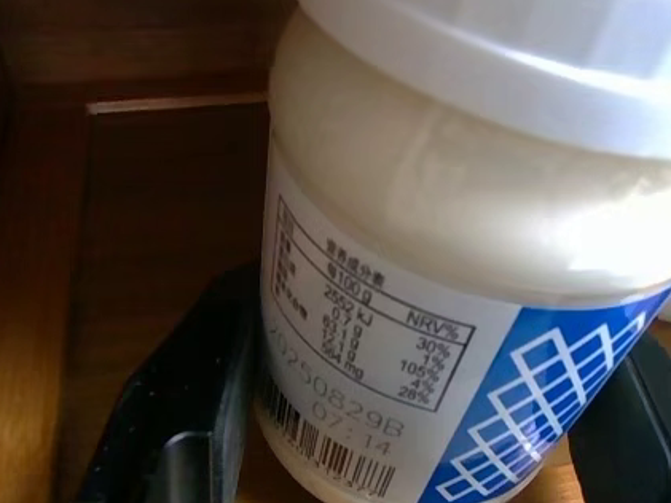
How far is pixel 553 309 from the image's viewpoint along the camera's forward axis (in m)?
0.062

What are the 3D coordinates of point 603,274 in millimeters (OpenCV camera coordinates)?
(26, 2, 59)

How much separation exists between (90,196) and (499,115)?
146 mm

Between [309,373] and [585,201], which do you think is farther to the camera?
[309,373]

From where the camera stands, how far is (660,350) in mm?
83

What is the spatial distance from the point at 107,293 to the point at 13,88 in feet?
0.302

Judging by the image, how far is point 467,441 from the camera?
7.8cm

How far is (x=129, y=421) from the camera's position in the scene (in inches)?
2.80

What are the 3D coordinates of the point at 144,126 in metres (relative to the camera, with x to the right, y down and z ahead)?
(-0.059, -0.039, 0.198)

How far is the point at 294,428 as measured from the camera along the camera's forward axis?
0.295 feet

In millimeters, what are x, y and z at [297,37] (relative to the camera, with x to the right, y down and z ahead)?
(-4, -22, 64)

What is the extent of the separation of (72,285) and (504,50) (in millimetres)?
127

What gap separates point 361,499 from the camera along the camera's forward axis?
93mm

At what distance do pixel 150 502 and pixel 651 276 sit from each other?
56mm

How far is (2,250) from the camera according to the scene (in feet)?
0.509

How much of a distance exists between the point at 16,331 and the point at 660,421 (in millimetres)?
125

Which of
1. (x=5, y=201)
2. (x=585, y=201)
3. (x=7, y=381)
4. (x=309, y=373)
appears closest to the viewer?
(x=585, y=201)

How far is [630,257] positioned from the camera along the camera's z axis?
2.31 inches

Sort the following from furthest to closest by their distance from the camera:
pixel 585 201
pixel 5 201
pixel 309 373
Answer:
pixel 5 201 → pixel 309 373 → pixel 585 201

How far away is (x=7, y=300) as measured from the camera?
14.4cm

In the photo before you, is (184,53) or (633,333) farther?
(184,53)

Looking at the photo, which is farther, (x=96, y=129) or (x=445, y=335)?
(x=96, y=129)

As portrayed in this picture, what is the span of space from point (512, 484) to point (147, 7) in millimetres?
170
